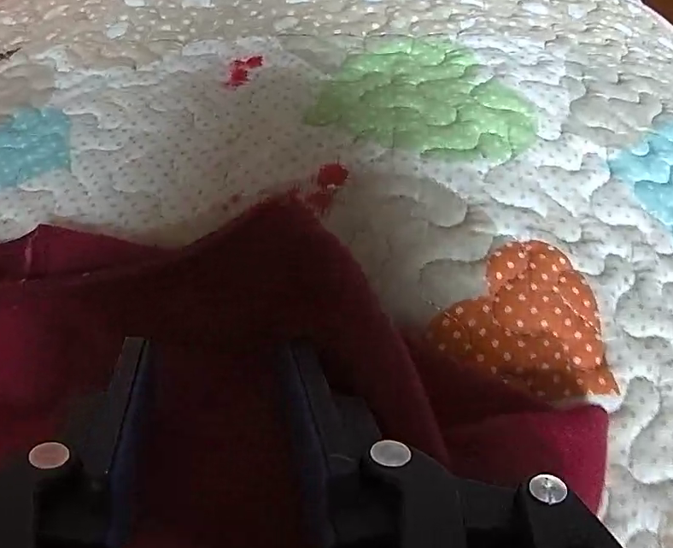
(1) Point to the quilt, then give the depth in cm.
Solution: (504, 215), 17 cm
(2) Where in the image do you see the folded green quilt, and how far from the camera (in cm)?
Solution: I don't see any folded green quilt in this image.
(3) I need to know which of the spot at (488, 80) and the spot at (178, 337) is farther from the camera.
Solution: The spot at (488, 80) is farther.
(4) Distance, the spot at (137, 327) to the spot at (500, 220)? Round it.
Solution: That's roughly 12 cm.
